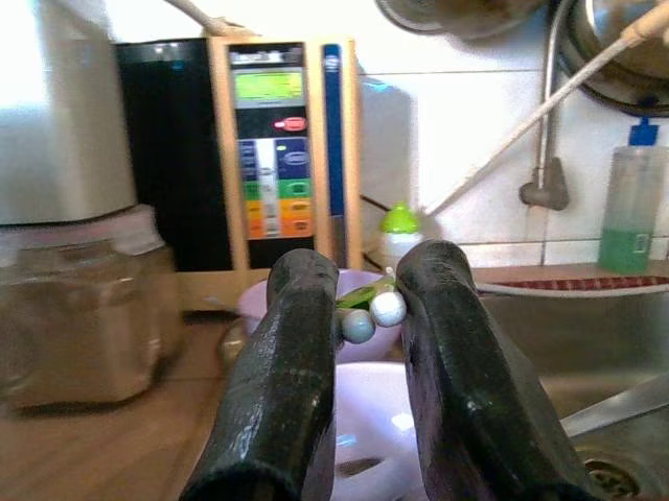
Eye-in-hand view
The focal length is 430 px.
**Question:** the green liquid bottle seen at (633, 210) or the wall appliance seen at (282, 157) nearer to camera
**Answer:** the wall appliance

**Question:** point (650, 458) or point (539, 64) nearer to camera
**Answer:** point (650, 458)

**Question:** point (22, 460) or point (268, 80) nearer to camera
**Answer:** point (22, 460)

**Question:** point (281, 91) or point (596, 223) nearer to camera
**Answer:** point (281, 91)

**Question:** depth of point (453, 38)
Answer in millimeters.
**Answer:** ~545 millimetres

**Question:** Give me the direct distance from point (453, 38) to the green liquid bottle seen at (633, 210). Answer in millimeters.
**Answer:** ~332 millimetres

